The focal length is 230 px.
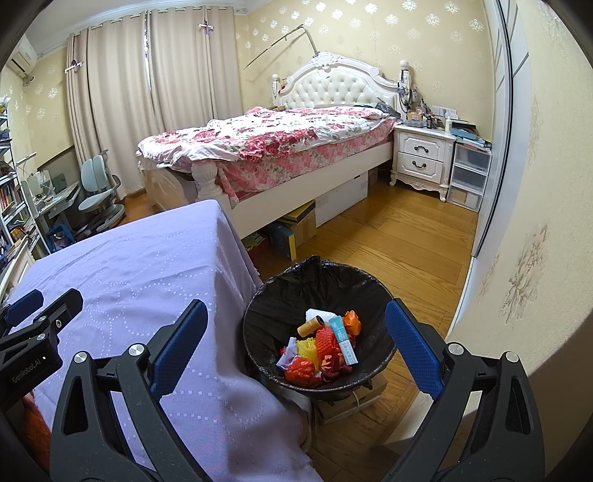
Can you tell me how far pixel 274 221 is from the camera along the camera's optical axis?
1.207 metres

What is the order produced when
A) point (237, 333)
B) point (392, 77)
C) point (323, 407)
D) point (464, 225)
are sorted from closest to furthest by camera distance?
point (237, 333)
point (323, 407)
point (464, 225)
point (392, 77)

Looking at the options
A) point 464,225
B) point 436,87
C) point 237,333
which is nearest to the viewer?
point 237,333

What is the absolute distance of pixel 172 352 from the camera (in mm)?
71

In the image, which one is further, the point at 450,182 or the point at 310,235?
the point at 450,182

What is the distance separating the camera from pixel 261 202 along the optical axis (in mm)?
997

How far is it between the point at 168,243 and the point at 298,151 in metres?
0.790

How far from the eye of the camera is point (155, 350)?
66mm

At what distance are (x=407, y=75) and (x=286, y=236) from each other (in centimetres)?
190.9

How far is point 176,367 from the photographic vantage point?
71 mm

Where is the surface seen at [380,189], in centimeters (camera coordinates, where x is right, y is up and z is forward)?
(72.1, 43.7, 186.8)

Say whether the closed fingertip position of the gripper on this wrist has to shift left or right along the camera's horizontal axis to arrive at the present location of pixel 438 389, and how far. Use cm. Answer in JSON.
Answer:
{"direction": "right", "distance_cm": 4.5}

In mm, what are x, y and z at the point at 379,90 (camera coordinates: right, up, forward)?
(824, 1504, 1840)

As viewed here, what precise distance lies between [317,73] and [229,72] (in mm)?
1441

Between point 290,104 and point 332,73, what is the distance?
2.541 ft

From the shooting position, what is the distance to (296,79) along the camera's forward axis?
241.6 cm

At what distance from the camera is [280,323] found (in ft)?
1.419

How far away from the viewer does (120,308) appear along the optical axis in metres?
0.239

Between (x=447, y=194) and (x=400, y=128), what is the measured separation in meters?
0.685

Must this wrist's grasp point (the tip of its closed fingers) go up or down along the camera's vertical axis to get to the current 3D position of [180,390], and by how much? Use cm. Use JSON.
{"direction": "down", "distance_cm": 10.2}

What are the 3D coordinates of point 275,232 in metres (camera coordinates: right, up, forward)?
(-0.117, 0.038, 1.206)

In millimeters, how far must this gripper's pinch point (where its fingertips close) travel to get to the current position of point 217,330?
147

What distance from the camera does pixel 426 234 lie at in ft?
4.275

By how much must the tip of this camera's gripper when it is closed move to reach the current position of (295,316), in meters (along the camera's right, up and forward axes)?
(-0.006, -0.123, 0.329)

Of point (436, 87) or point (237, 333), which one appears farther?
point (436, 87)

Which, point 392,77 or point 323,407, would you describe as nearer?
point 323,407

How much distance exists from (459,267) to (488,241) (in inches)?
10.48
